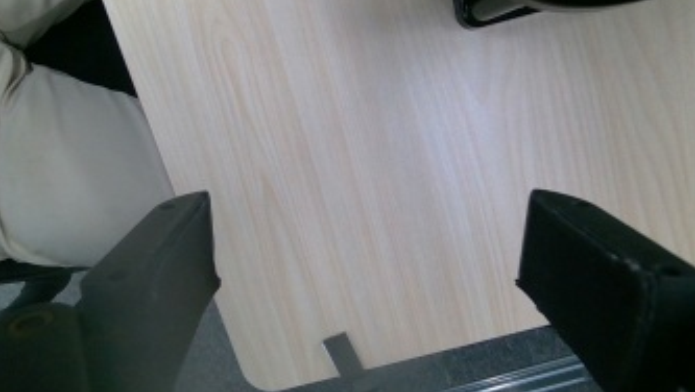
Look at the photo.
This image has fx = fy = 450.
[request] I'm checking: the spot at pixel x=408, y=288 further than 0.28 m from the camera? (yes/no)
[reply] Yes
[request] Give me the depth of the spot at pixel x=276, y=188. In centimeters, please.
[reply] 34.1 cm
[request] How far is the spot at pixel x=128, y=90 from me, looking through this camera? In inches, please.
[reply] 19.3 in
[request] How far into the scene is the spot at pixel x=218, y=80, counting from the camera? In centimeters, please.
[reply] 32.0 cm
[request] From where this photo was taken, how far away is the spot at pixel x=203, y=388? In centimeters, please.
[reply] 112.4 cm
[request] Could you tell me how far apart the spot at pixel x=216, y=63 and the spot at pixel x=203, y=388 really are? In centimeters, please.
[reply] 103.0 cm
